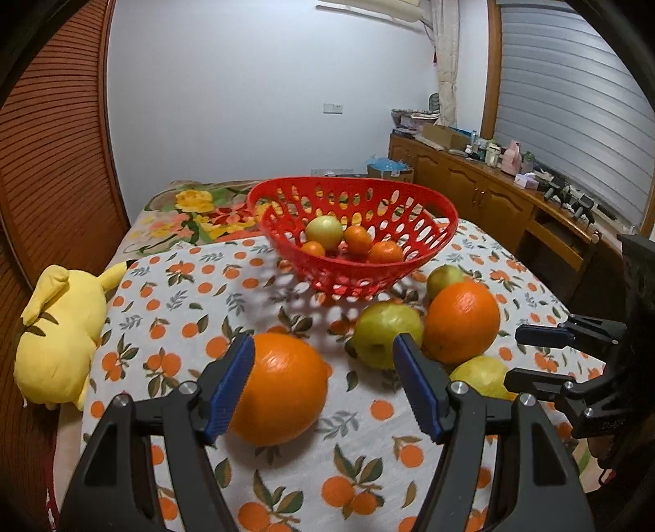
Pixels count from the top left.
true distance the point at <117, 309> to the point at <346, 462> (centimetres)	32
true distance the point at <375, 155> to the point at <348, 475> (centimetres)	243
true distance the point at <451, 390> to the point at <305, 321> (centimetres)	21
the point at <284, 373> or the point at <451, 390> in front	point at <451, 390>
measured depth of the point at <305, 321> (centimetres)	27
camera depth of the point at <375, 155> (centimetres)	218
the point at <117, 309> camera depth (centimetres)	25
